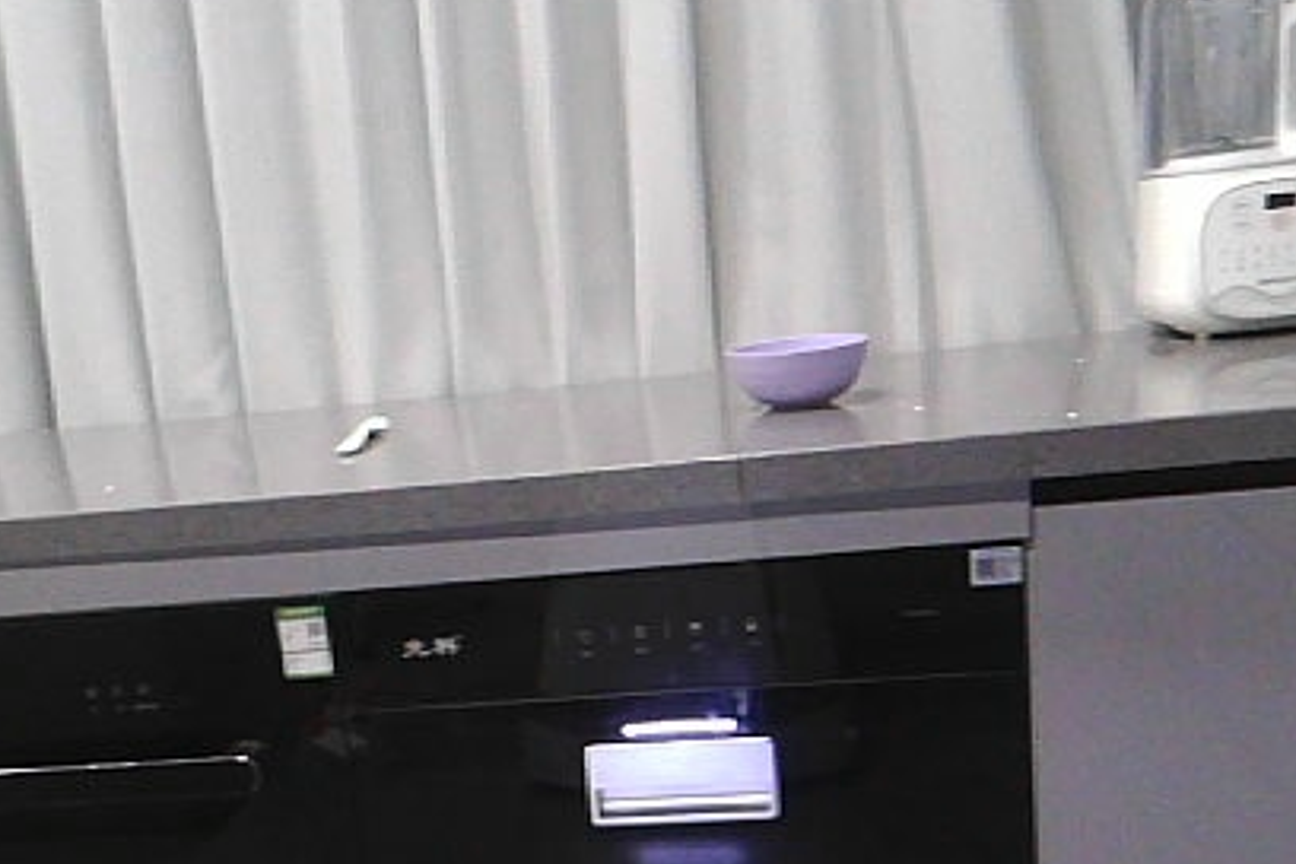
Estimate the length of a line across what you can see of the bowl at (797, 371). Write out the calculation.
True size ≈ 11.2 cm
Opposite edges: (738, 380), (861, 363)
Size in pixels = √((861 − 738)² + (380 − 363)²) = 124 px
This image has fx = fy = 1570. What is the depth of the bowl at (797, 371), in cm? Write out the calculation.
Distance from the camera = focal length × true size / size in pixels = 1570 × 11.2 / 124 = 141.8 cm
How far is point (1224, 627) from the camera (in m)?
1.244
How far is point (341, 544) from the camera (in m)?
1.337
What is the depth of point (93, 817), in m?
1.447
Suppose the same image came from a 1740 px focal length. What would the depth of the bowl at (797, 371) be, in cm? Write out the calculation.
Distance from the camera = focal length × true size / size in pixels = 1740 × 11.2 / 124 = 157.2 cm
